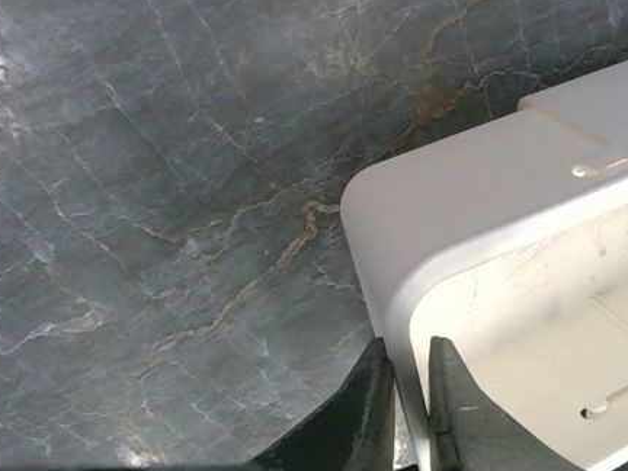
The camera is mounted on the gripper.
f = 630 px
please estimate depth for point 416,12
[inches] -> Approximately 7 in.
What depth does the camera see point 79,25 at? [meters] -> Approximately 0.15 m.
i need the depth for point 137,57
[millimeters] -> Approximately 158 mm.
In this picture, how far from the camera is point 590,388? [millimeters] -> Approximately 181 mm.
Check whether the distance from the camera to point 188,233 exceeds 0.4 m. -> No.
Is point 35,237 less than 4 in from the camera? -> No.
